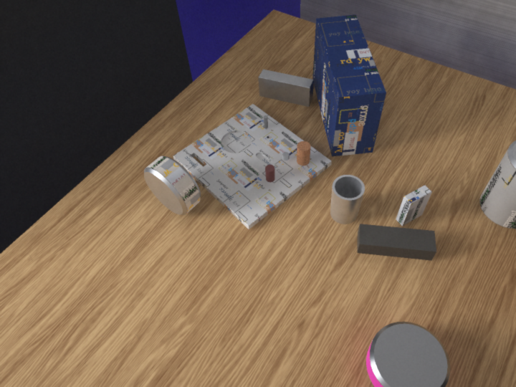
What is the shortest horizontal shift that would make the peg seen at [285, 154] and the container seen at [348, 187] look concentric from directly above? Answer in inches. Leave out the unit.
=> 5
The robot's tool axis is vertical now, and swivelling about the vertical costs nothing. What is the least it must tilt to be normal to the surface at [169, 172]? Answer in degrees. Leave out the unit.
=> 14
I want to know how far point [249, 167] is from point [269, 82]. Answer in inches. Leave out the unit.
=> 7
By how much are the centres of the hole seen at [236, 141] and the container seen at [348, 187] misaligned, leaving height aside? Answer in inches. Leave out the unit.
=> 8
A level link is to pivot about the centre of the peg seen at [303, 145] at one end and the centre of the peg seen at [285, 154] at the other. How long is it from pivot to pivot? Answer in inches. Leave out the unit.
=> 1
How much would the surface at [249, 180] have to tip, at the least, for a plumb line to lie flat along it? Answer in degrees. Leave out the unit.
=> 90
